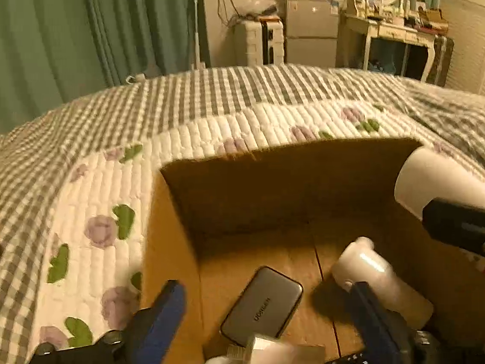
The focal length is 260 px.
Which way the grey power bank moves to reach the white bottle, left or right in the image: right.
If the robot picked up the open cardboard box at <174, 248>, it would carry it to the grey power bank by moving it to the right in the frame.
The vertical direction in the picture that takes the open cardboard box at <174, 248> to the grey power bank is down.
